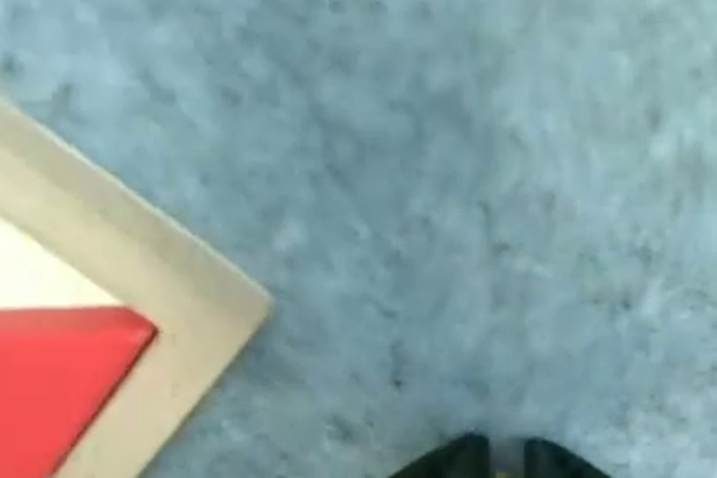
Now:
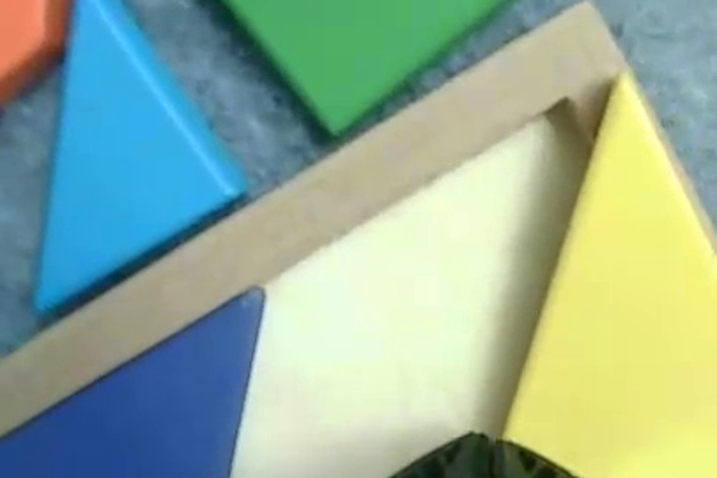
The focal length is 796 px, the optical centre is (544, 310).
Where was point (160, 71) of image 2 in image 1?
out of view
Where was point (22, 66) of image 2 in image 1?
out of view
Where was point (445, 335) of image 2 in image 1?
out of view
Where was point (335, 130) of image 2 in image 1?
out of view
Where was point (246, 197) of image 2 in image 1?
out of view
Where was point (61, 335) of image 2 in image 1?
out of view
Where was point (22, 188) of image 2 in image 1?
out of view
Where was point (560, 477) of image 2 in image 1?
on the gripper
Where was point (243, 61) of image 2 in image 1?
out of view
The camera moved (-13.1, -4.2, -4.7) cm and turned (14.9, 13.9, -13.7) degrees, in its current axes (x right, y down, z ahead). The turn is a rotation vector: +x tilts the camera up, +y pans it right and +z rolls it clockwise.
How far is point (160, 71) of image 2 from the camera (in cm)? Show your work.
Match in image 1: out of view, so can't triangulate
Depth ≈ 10.9 cm
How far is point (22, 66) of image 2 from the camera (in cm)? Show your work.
Match in image 1: out of view, so can't triangulate
Depth ≈ 10.6 cm
